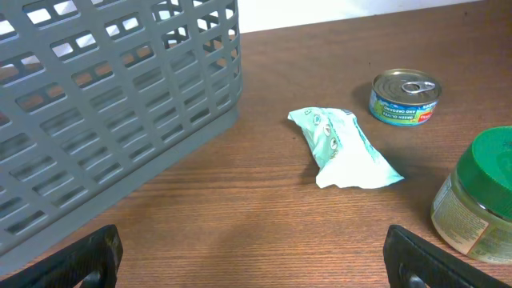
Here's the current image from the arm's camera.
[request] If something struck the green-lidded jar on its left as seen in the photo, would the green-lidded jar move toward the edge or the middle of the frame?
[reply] the edge
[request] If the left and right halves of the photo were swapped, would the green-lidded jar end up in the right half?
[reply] no
